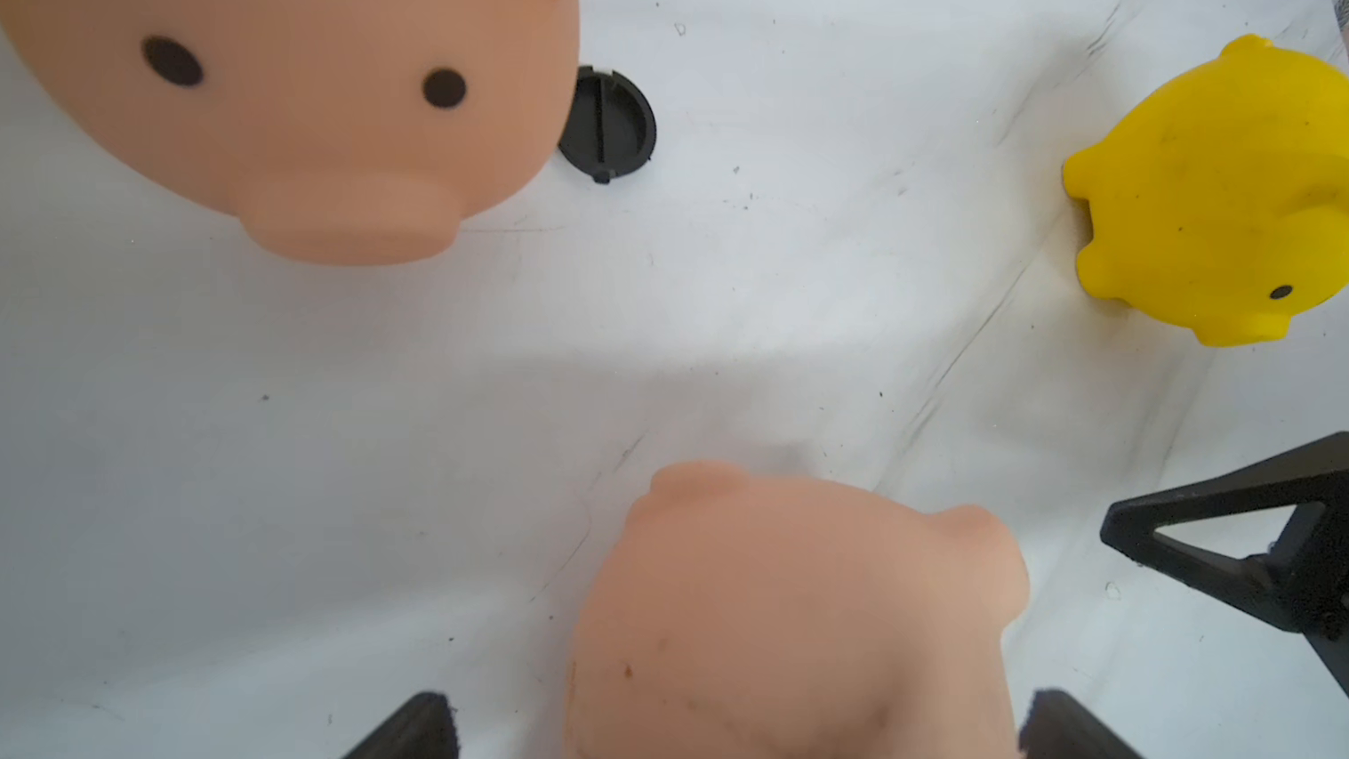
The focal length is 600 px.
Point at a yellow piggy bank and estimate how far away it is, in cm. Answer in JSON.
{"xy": [1245, 205], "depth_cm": 23.1}
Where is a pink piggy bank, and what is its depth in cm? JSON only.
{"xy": [309, 37], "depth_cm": 9.2}
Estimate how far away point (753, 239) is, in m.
0.221
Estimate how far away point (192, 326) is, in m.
0.147
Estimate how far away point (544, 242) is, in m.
0.188
